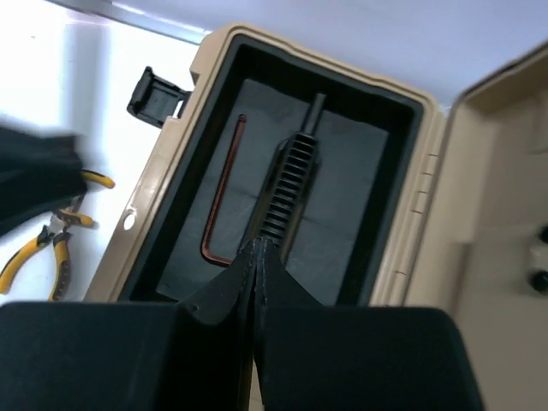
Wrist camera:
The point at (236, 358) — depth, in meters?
Approximately 0.060 meters.
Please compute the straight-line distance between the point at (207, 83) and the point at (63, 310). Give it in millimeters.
Straight line: 314 millimeters.
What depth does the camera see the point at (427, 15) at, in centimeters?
Approximately 38.5 centimeters.
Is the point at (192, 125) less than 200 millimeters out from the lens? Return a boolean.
False
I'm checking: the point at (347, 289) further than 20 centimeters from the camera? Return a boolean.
True
